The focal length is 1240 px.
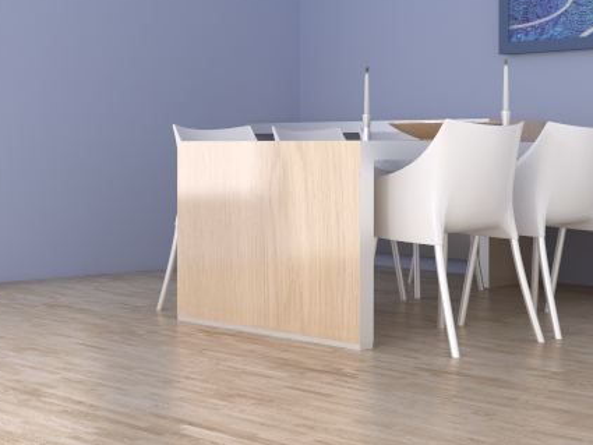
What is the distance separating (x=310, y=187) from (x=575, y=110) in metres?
2.40

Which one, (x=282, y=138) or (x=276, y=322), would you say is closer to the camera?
(x=276, y=322)

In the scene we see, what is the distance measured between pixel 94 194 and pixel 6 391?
10.7 feet

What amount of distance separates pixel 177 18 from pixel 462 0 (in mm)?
1625

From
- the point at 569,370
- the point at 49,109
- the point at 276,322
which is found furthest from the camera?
the point at 49,109

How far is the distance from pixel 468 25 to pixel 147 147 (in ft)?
6.29

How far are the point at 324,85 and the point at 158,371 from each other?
13.2ft

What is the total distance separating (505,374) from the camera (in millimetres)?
3836

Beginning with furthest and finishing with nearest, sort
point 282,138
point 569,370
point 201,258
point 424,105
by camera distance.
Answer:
point 424,105, point 282,138, point 201,258, point 569,370

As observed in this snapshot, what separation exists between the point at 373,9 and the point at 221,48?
933mm

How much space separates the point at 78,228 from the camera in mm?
6670

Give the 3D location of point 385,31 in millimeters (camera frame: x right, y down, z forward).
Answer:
(525, -1125, 7234)

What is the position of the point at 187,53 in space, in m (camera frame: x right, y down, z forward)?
(-0.63, -0.98, 7.13)

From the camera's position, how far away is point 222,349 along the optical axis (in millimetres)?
4276

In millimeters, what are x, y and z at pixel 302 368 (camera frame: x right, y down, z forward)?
(17, 456, 3909)

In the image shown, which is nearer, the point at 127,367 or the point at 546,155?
the point at 127,367

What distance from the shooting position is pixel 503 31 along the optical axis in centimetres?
655

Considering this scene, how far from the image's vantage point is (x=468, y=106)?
6.83m

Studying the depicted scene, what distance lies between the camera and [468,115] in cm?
683

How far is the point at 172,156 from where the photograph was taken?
23.3 ft

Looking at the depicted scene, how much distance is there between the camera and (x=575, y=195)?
470cm

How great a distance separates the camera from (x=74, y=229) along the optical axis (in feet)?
21.8

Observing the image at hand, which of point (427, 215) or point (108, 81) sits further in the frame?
point (108, 81)
